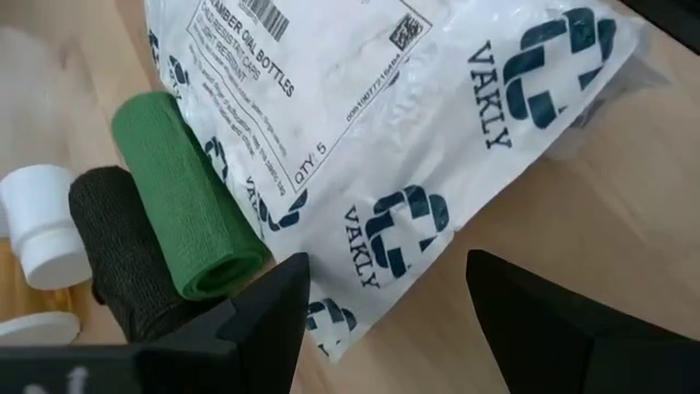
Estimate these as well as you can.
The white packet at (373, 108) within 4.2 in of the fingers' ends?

Yep

